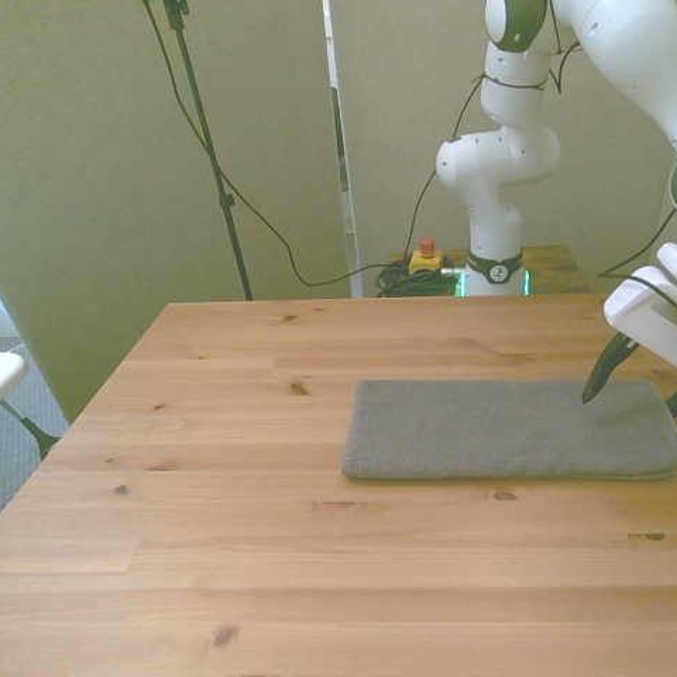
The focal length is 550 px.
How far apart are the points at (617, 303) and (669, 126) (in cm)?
28.2
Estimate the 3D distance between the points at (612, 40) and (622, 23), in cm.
1.9
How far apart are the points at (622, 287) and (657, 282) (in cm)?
4.2
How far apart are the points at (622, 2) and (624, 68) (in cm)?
6.9
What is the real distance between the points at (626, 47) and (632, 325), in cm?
32.7
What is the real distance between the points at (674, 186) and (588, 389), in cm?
24.4
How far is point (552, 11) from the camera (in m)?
0.741
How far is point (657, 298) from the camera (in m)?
0.587
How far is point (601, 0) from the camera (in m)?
0.650
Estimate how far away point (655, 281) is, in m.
0.570
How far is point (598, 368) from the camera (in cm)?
65.2
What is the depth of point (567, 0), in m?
0.703
